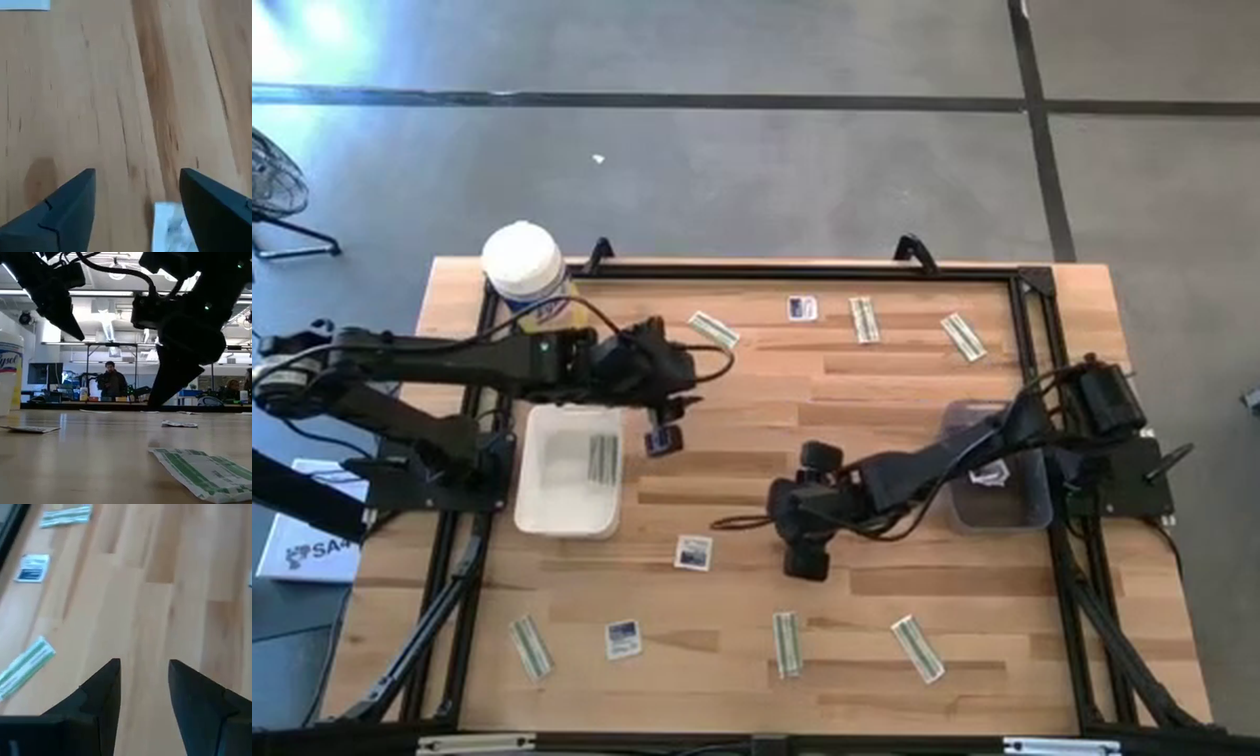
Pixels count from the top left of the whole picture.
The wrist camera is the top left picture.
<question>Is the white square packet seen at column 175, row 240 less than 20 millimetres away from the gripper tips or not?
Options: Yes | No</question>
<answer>No</answer>
